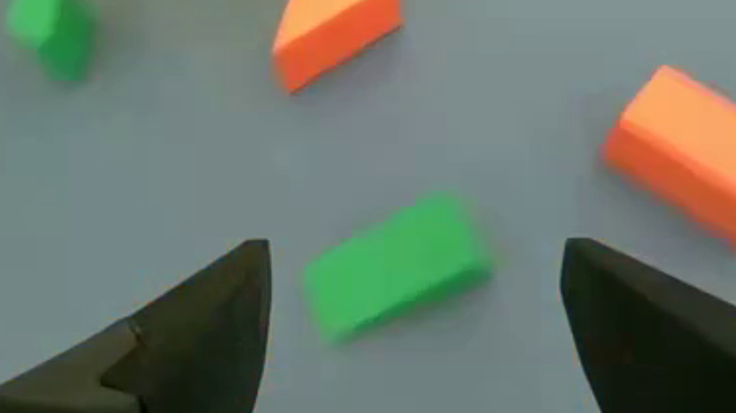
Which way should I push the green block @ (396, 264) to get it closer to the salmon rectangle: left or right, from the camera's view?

right

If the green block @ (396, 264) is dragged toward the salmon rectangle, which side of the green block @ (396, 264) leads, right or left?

right

